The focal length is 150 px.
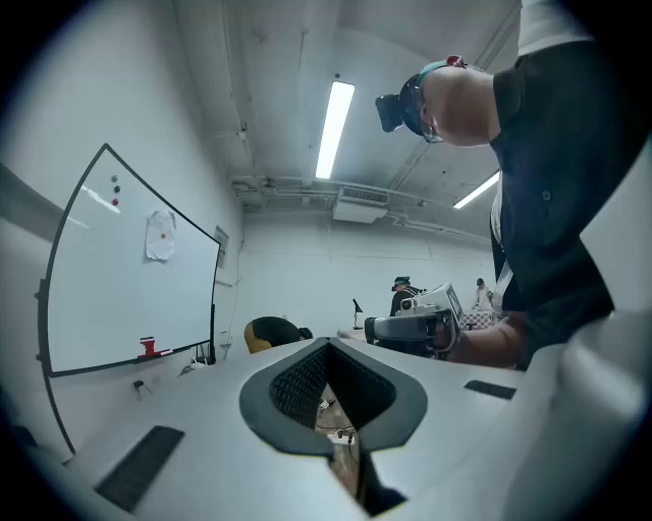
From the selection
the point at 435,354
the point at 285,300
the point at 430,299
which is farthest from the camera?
the point at 285,300

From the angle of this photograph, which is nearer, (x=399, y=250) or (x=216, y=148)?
(x=216, y=148)

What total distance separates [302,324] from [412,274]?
261.1cm

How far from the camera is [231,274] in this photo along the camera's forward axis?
2423 mm

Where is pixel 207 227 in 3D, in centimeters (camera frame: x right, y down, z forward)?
(-151.6, -45.3, 164.5)

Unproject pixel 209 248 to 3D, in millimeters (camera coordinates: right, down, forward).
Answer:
(-1001, -122, 1127)

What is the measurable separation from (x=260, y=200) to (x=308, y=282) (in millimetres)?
1828

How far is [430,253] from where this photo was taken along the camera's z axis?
3.48 m

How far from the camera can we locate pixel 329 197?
285.0 cm

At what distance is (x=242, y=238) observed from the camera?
2.83 metres

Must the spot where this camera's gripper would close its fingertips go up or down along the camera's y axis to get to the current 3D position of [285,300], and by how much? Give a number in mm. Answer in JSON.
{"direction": "down", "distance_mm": 632}

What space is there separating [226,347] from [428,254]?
475.1 cm

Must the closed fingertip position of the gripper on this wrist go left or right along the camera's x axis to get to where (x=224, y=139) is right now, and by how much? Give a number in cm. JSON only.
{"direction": "left", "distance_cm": 131.7}

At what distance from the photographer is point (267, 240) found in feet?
9.51

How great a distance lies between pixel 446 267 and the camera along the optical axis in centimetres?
349.1

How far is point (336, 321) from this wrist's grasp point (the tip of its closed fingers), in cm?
285.2

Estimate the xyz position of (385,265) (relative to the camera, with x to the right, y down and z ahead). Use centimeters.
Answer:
(126.4, 4.5, 319.6)

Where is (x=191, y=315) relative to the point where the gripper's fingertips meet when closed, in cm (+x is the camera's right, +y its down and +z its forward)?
(-100.5, 33.7, 77.3)

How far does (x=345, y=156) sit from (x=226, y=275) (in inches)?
105.90

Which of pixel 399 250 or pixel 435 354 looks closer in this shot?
pixel 435 354

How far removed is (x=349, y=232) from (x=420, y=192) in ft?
5.78

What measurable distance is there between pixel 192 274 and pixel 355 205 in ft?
8.38

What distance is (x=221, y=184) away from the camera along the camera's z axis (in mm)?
1837

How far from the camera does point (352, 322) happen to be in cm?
280.9

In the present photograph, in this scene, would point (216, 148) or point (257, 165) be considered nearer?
point (216, 148)

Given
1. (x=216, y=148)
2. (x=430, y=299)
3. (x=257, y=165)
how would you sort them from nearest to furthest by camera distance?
(x=430, y=299)
(x=216, y=148)
(x=257, y=165)

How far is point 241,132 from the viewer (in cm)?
129.8
